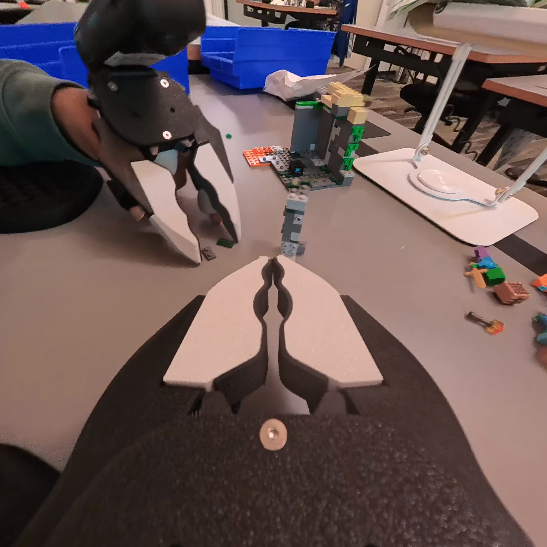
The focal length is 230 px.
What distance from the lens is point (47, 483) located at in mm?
113

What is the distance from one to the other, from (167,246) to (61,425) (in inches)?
6.02

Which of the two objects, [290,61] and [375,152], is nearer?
[375,152]

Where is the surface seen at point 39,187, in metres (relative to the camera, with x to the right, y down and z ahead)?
(-0.252, -0.093, 0.247)

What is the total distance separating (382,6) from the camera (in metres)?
3.698

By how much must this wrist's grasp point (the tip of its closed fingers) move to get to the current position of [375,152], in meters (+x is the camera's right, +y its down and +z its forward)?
(0.183, -0.208, 0.267)

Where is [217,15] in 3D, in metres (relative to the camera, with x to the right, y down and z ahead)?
(-0.918, -4.230, 3.763)

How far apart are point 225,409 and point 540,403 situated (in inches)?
9.12

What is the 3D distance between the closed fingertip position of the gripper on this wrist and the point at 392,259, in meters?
0.159

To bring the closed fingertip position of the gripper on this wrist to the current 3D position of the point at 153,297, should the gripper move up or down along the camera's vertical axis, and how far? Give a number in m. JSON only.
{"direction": "down", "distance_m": 0.029}

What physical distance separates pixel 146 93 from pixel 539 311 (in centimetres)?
38.8

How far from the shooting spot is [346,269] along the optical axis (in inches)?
9.00

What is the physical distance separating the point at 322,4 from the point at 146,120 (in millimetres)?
4073

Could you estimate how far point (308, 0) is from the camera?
2477 mm

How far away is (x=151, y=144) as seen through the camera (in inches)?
7.07

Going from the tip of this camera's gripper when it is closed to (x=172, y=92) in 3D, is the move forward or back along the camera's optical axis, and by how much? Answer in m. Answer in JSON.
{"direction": "forward", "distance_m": 0.045}

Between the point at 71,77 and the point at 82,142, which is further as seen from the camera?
the point at 71,77

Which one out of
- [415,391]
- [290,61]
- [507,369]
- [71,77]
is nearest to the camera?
[415,391]

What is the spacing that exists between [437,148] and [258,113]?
37.0cm

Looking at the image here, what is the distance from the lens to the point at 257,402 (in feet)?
0.493

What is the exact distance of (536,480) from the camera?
0.134m

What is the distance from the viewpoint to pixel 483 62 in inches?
46.49

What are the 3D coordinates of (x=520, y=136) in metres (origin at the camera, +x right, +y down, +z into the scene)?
(1.695, -0.942, 1.572)

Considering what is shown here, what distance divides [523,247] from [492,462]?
0.833ft

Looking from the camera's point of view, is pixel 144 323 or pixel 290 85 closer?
pixel 144 323

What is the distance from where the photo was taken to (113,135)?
0.170m

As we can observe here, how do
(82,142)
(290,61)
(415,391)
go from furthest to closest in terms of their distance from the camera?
1. (290,61)
2. (82,142)
3. (415,391)
